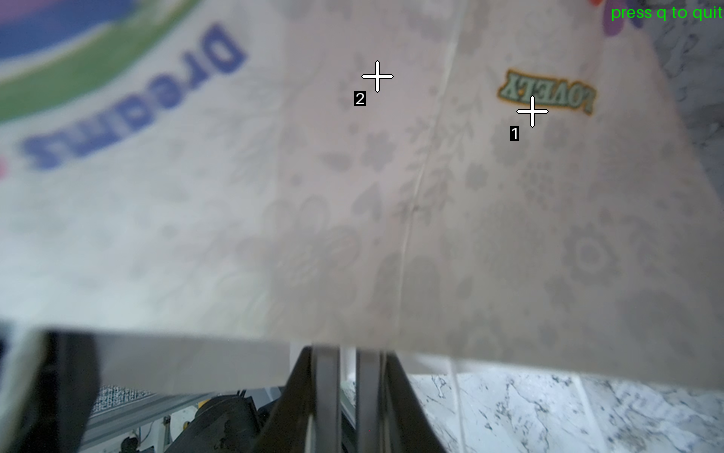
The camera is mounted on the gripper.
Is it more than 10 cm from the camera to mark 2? No.
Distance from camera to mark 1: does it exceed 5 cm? Yes.
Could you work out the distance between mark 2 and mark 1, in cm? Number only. 4.7
